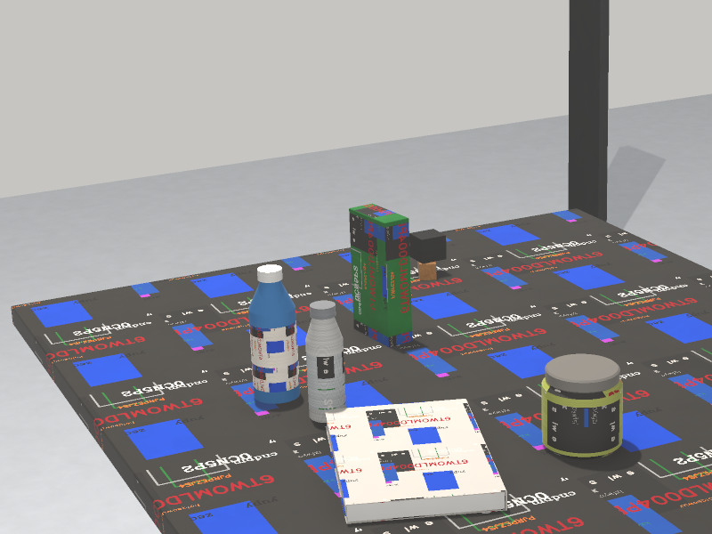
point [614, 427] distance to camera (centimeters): 173
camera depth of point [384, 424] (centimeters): 179
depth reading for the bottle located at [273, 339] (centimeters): 188
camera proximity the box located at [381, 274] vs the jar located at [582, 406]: jar
